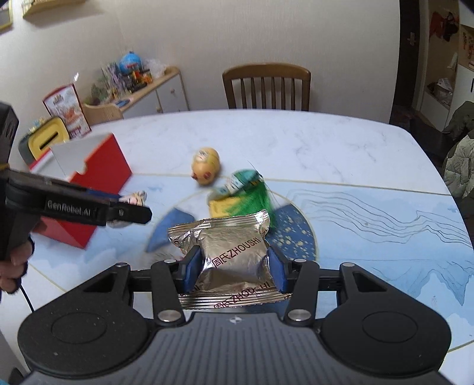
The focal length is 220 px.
Would the lens need a shorter focus distance for the tan plush toy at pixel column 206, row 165 than for the foil packet at pixel column 234, row 277?
Answer:
No.
For someone behind the camera facing the same way, is the red box at pixel column 91, row 162 on their left-hand side?
Answer:
Yes.
If this photo were printed on thin paper and viewed from the back against a light, which side would the red box at pixel column 91, row 162 be on, right or left?
Answer:
Right.
